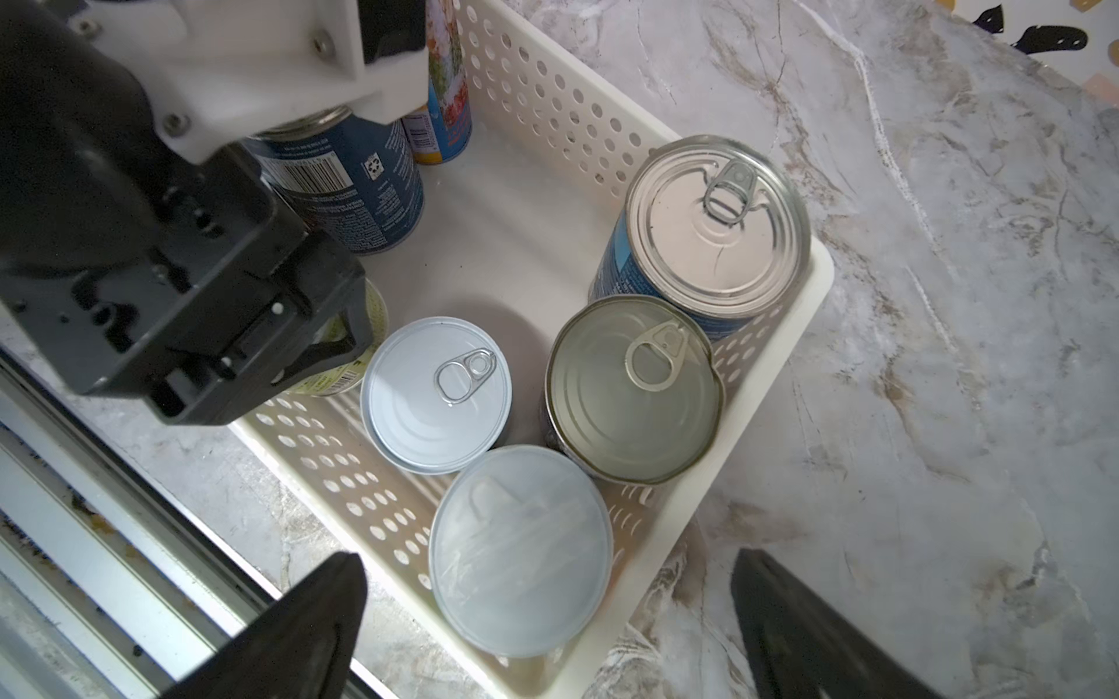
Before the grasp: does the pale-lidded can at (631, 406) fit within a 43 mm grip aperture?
No.
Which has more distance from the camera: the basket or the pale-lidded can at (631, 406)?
In terms of distance to the camera, between the pale-lidded can at (631, 406) and the basket the larger belongs to the basket.
